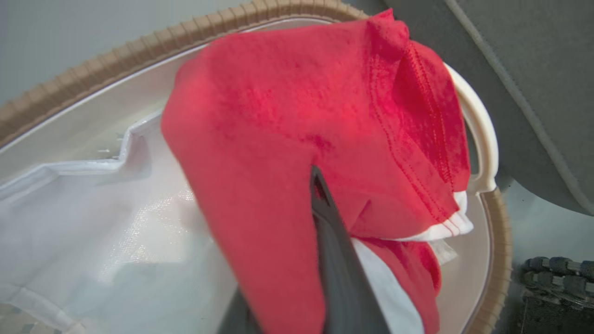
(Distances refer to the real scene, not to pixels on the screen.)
Point (438, 68) and point (153, 239) sit about 23 cm from each other.
The picture puts point (153, 239) at a depth of 17 cm.
Between point (156, 19) and point (463, 138), the more distant from the lens is point (156, 19).
From the lens, point (467, 152) is about 13 cm away.
The picture puts point (518, 190) at a depth of 36 cm.
